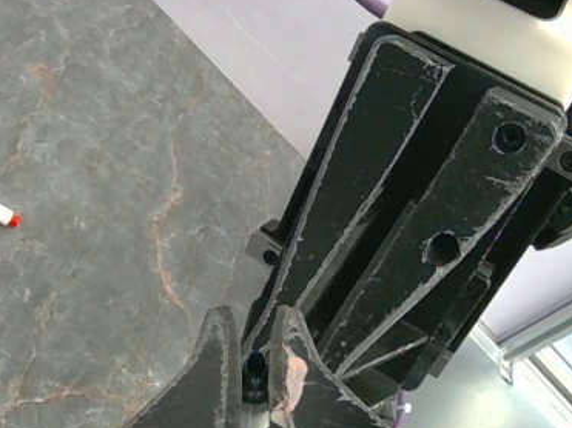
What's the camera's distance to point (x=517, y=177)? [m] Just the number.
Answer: 0.170
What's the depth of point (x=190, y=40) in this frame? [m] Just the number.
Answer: 0.748
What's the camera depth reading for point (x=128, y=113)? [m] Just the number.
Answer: 0.579
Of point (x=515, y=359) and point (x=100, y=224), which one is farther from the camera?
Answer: point (x=515, y=359)
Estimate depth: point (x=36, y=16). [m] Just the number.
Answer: 0.569
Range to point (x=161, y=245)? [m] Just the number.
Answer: 0.506
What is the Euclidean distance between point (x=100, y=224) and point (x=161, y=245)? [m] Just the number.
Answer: 0.052
